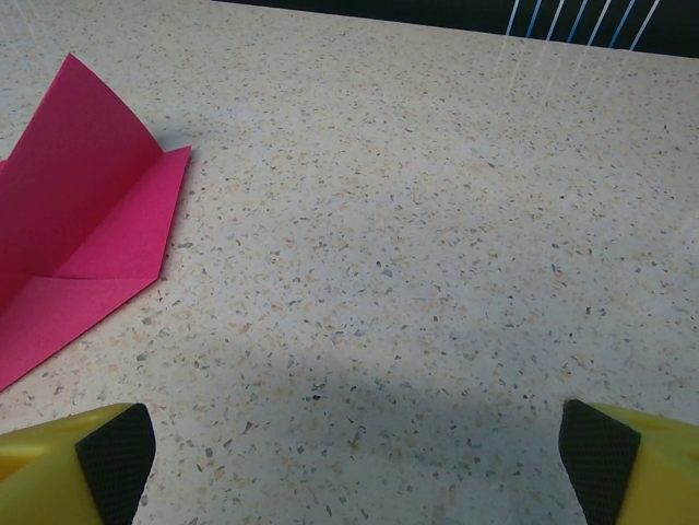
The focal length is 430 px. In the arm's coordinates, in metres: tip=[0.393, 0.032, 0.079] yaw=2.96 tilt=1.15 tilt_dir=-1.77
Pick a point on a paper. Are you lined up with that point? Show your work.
Paper: pixel (91, 185)
Spot straight below the gripper: (347, 496)
Offset right in the image ≈ -0.130 m
Offset up in the image ≈ 0.135 m
Image right, in the arm's axes = (cos(yaw), sin(yaw)) = (cos(2.96), sin(2.96)) = (-0.984, 0.181)
Image up, in the arm's axes = (-sin(yaw), cos(yaw)) = (-0.181, -0.984)
Move = offset right × image right + offset up × image up = -0.130 × (-0.984, 0.181) + 0.135 × (-0.181, -0.984) = (0.103, -0.156) m
New position = tip + move = (0.393, 0.032) + (0.103, -0.156) = (0.496, -0.124) m
Distance to move = √(0.103² + (-0.156)²) = 0.187 m
Lined up (within 0.02 m)? 0.187 ≥ 0.02, so no
